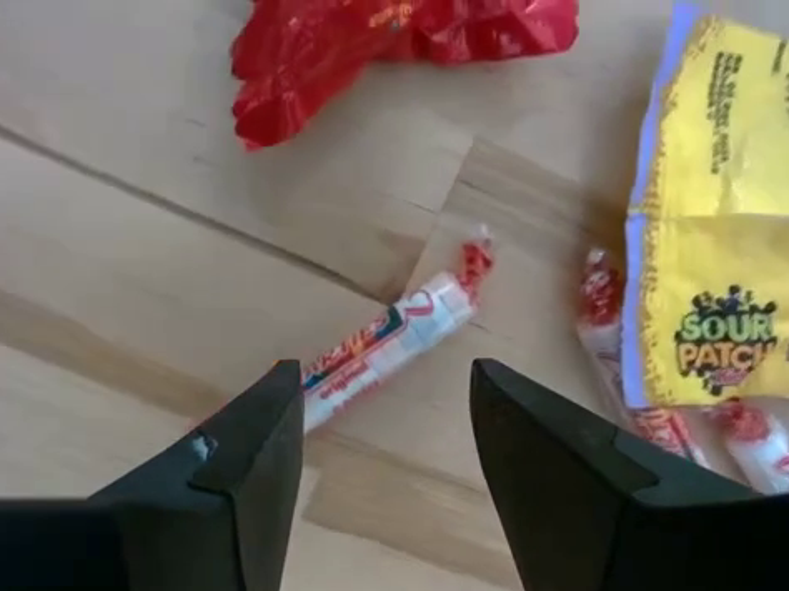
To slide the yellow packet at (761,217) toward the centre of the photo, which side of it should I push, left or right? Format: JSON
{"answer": "right"}
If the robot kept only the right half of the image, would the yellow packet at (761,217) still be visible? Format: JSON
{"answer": "yes"}
